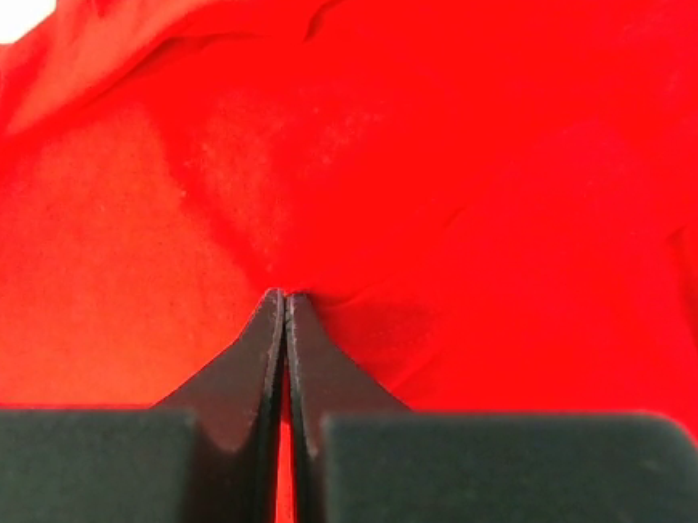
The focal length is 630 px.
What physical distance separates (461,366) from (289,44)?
0.137 meters

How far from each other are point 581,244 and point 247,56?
0.461 ft

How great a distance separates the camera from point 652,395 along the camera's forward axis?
0.214m

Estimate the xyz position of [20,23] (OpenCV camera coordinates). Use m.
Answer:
(-0.161, -0.116, 0.287)

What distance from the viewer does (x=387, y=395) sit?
0.286 feet

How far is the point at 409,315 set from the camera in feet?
0.780

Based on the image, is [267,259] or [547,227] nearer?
[547,227]

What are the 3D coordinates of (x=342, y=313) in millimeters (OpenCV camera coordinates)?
(-3, 20, 247)

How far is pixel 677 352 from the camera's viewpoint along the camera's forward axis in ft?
0.684

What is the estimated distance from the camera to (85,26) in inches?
9.71

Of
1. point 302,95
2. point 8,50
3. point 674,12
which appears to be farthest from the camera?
point 8,50

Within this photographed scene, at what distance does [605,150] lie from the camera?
0.679ft

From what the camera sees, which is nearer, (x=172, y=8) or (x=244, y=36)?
(x=172, y=8)

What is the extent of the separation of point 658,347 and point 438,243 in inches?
3.02

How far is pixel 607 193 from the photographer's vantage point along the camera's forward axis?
0.209m

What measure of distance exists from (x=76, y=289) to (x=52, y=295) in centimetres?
1.7

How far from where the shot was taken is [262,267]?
25.6cm

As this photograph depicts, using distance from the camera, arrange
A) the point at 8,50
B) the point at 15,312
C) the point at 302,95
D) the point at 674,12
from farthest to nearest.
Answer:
the point at 15,312 → the point at 8,50 → the point at 302,95 → the point at 674,12

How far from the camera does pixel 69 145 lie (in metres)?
0.281

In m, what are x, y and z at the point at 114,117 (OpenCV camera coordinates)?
(-0.103, -0.063, 0.267)

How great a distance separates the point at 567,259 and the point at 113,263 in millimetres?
193

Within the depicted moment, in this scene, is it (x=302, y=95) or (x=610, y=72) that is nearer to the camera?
(x=610, y=72)

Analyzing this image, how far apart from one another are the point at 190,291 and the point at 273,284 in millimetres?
41
